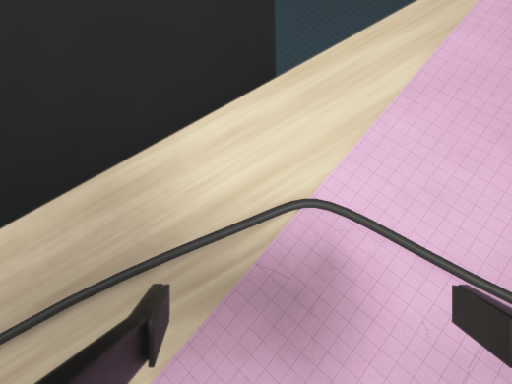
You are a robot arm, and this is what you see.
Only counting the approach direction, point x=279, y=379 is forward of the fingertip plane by 5.3 centimetres.
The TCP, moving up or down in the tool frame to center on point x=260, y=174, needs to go 3.4 centimetres up.
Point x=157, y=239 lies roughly 11.9 centimetres from the fingertips.
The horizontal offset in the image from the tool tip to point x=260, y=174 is 0.7 centimetres to the left.
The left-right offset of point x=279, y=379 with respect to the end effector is 0.3 centimetres to the left.
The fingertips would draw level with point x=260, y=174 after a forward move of 11.1 centimetres.
